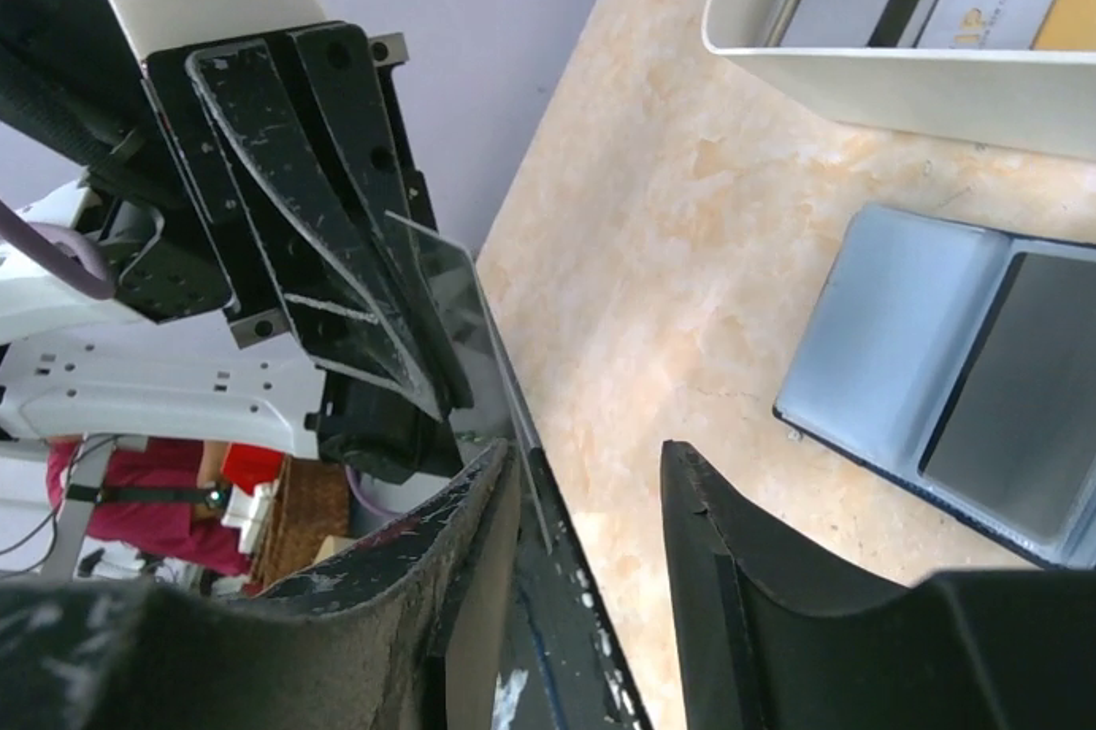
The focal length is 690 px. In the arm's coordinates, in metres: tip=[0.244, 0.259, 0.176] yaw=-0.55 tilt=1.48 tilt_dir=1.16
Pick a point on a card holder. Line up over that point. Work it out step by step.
Card holder: pixel (1023, 370)
Going straight down, the gripper lands at: (972, 558)
Offset right in the picture ≈ 0.036 m
Offset up in the picture ≈ 0.054 m
Picture right, in the arm's axes = (cos(yaw), sin(yaw)) = (cos(-0.55), sin(-0.55)) = (0.853, -0.523)
Picture up, in the arm's axes = (-sin(yaw), cos(yaw)) = (0.523, 0.853)
Move = offset right × picture right + offset up × picture up = 0.036 × (0.853, -0.523) + 0.054 × (0.523, 0.853) = (0.059, 0.027) m
Goal = tip + move = (0.244, 0.259) + (0.059, 0.027) = (0.303, 0.286) m
Length of the move = √(0.059² + 0.027²) = 0.065 m
Lined up before the move (within 0.02 m)? 0.065 ≥ 0.02, so no
